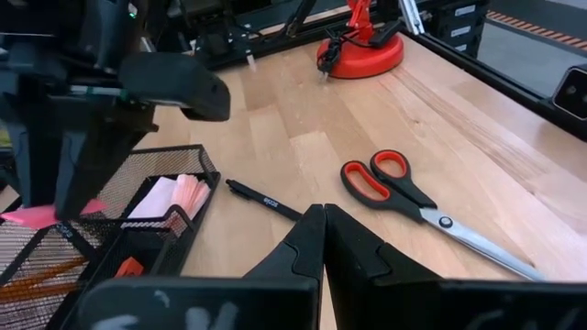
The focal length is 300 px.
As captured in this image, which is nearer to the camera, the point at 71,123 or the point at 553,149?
the point at 71,123

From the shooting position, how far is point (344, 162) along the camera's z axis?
0.341 m

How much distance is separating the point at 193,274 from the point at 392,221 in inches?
7.41

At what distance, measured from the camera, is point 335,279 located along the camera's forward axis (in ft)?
0.298

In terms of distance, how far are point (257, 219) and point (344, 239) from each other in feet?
0.766

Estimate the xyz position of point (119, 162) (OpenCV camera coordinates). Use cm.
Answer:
(-12.0, -0.4, 20.0)

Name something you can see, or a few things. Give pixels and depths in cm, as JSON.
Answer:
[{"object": "orange-red eraser", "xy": [128, 269], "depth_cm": 26.9}, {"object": "black pen", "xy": [264, 199], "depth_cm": 31.1}]

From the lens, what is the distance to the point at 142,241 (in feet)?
0.929

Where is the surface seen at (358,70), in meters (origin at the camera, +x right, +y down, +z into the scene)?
(0.097, -0.153, 0.464)

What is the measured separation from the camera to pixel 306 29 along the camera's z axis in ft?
2.087

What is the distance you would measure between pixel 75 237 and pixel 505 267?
1.095 ft

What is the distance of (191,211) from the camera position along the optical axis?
315 mm

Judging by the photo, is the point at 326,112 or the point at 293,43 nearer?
the point at 326,112

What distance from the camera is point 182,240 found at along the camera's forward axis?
0.280 metres

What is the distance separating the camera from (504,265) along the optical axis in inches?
8.58

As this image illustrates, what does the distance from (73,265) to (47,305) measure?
0.033 meters

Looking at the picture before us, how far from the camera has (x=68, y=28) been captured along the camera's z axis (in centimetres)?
16.5

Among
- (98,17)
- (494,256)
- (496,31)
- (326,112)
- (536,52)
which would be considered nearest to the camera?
(98,17)
